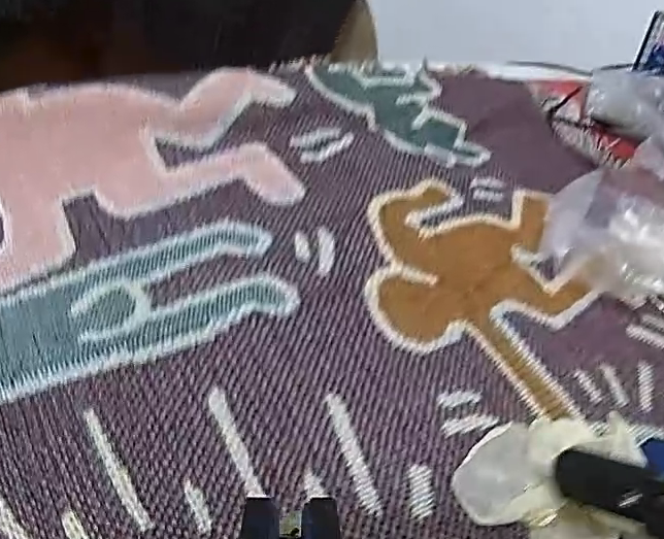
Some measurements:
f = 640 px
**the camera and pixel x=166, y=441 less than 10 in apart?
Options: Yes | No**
Yes

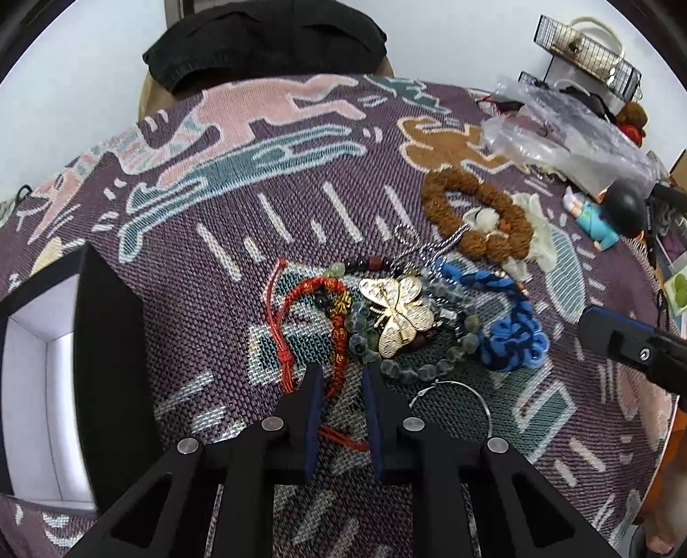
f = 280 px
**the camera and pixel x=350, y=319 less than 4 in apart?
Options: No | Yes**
No

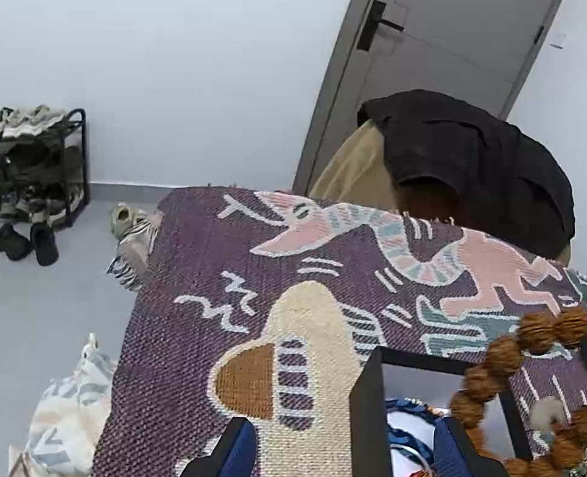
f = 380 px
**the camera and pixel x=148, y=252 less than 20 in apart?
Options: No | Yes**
Yes

